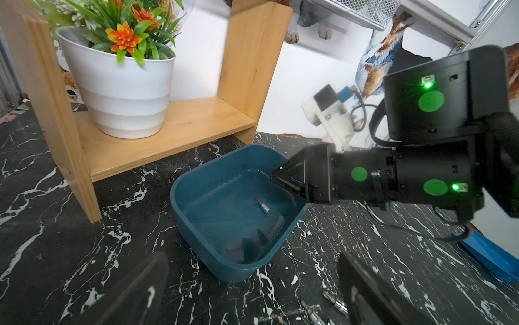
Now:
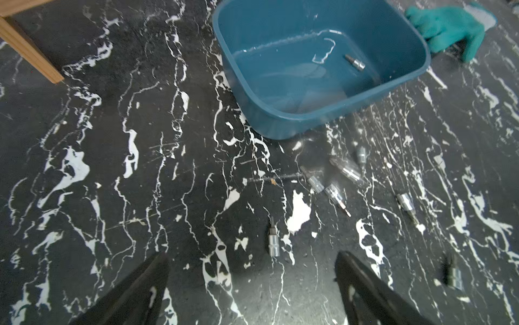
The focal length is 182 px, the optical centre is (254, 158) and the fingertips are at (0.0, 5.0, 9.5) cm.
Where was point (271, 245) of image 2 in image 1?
out of view
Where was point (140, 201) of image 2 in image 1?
out of view
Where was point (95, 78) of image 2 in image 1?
[128, 218]
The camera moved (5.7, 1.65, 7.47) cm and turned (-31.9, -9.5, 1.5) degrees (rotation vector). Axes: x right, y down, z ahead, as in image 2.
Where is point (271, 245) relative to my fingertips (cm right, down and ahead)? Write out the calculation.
Match in image 1: out of view, so can't triangulate
Depth ≈ 17.5 cm
Right of the camera ≈ 1.7 cm
Down from the camera ≈ 7.8 cm
Offset = (right, down, depth) - fingertips = (1.7, 7.8, 17.5) - (0.0, 5.0, 9.5) = (1.7, 2.8, 8.0) cm
Between the fingers? no
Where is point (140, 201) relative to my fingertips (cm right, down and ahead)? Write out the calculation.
Match in image 1: out of view, so can't triangulate
Depth ≈ 17.9 cm
Right of the camera ≈ -11.2 cm
Down from the camera ≈ 4.0 cm
Offset = (right, down, depth) - fingertips = (-11.2, 4.0, 17.9) - (0.0, 5.0, 9.5) = (-11.2, -1.0, 8.4) cm
Between the fingers? no
